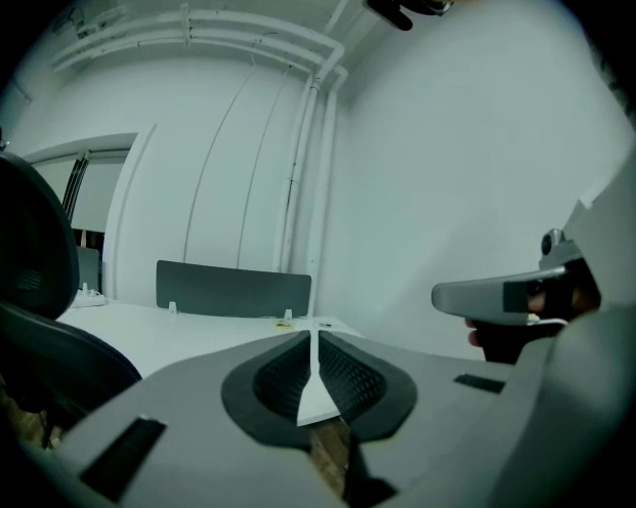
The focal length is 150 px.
Question: How much farther from the viewer is the spot at pixel 327,303 than the spot at pixel 434,299? Tell me briefly.
Answer: About 95.1 cm further away.

Question: How much farther from the viewer is the spot at pixel 315,308 than the spot at pixel 235,174? Tell me briefly.
Answer: About 21.7 cm further away.

Question: Is the spot at pixel 290,225 nearer than 40 cm to the camera or not? Write 1 for yes and 0 for no.
Answer: 0

Question: How far from the camera would you say the spot at pixel 307,215 is? Tell me briefly.
Answer: It's about 101.7 cm away.

Question: Distance of the spot at pixel 434,299 relative to the spot at pixel 307,215? Tell me briefly.
Answer: I get 96.3 cm.

Question: distance from camera to the spot at pixel 354,156? Tell me briefly.
Answer: Roughly 113.6 cm from the viewpoint.

Question: Taking depth into account, what's the distance between the spot at pixel 315,308 and the spot at pixel 235,174? Tell me briefly.
Answer: 101.6 cm

